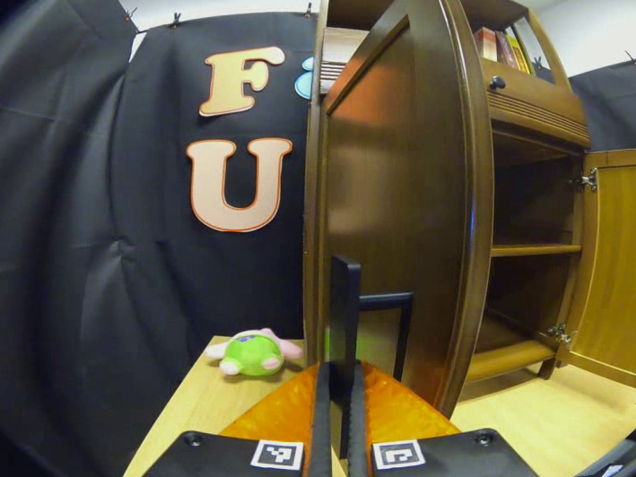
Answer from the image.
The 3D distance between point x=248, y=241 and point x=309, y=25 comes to 980 mm.
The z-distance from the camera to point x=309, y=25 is 835 mm.
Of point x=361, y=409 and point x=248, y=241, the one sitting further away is point x=248, y=241.
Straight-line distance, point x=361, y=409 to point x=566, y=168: 684 mm.
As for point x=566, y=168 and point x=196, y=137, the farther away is point x=196, y=137.
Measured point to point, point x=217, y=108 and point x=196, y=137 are 131 mm apart.
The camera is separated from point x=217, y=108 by 812 mm.
